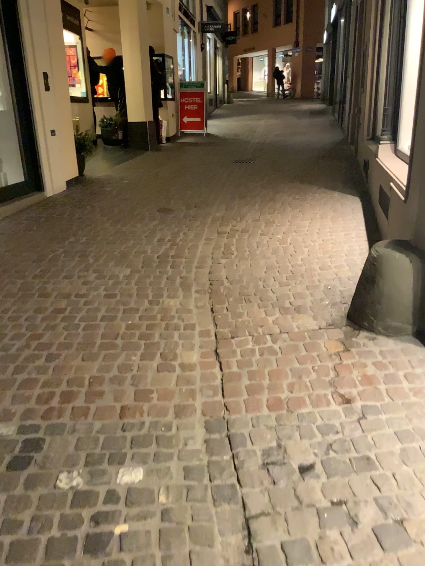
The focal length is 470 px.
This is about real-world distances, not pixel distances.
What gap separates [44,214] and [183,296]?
250 centimetres

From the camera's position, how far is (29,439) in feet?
6.15

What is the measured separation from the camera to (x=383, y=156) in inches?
155

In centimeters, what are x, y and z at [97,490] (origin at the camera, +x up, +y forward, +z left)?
(-75, 164, 40)

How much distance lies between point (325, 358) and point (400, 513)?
2.98ft

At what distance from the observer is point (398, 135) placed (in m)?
4.30

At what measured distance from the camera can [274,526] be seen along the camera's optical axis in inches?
59.8

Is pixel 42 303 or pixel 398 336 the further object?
pixel 42 303

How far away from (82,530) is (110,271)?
2195 millimetres

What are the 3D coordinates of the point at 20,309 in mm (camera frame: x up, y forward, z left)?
(-204, 2914, 1191)

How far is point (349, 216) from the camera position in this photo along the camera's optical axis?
442cm

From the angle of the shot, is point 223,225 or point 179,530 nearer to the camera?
point 179,530

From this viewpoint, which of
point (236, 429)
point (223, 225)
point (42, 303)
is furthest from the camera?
point (223, 225)

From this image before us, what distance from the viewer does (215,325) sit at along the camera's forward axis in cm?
278

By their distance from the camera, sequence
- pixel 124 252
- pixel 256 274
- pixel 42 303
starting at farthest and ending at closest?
pixel 124 252 → pixel 256 274 → pixel 42 303

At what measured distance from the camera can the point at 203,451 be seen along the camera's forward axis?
1841 millimetres

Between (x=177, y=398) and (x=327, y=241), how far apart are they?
222cm

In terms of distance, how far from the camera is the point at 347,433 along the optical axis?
1.88 m

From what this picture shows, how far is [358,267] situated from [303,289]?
513 mm

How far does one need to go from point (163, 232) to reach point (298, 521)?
316 centimetres

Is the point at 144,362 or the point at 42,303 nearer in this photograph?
the point at 144,362

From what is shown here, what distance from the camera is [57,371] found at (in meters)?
2.32

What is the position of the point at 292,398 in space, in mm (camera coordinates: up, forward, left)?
(-546, 2109, -363)
